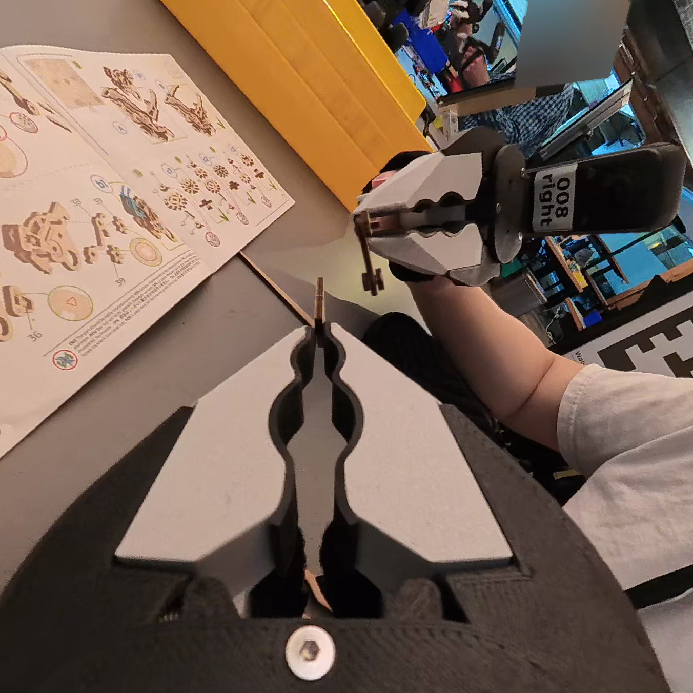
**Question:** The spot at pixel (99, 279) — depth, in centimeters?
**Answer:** 16.4 cm

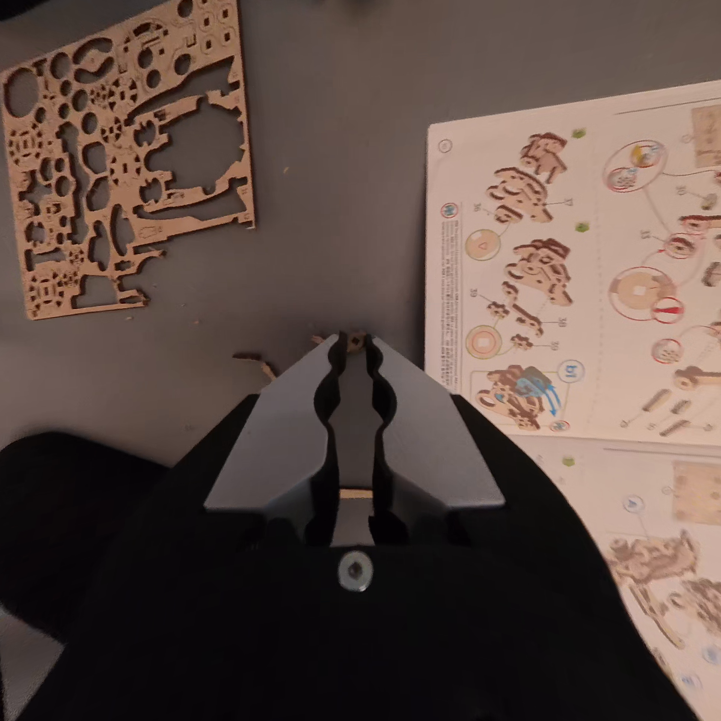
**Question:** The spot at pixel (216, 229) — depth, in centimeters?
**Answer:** 17.8 cm

